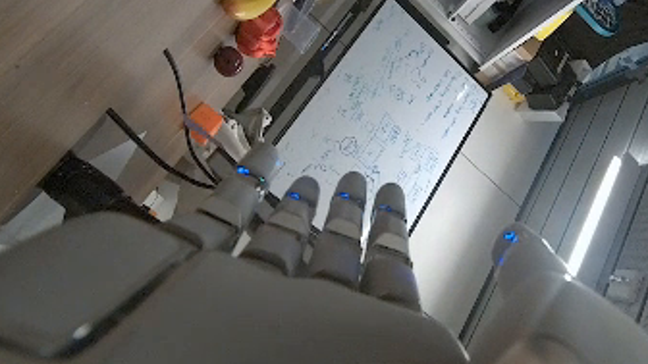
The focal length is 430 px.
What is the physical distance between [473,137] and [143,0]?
2.317m

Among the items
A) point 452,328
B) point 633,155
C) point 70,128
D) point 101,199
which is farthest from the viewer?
point 452,328

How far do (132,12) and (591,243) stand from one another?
193.6 centimetres

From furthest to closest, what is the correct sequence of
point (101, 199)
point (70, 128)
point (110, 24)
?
point (101, 199) > point (70, 128) > point (110, 24)

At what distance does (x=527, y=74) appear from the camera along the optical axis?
227.7 centimetres

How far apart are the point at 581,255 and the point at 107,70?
1898mm

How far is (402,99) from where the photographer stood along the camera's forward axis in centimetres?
213.3

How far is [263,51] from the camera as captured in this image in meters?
0.882

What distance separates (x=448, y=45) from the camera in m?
2.234

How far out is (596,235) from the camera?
1.722 metres

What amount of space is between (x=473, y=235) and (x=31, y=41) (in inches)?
94.36

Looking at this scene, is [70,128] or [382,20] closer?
[70,128]

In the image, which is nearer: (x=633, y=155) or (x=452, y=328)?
(x=633, y=155)

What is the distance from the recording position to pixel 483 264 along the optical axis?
95.45 inches

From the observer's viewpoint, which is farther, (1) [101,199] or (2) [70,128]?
(1) [101,199]

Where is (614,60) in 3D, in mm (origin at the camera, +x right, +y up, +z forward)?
(1715, 668, 2220)

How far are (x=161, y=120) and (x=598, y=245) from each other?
1.785 meters

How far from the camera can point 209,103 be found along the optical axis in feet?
3.469

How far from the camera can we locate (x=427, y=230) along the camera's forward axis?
2365 millimetres

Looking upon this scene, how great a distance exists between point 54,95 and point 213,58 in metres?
0.501

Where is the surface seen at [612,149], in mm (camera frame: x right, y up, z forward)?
(1550, 163, 2027)

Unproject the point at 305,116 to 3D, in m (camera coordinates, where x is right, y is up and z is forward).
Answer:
(-0.063, 0.281, 2.028)

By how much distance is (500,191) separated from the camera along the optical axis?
247.6 cm
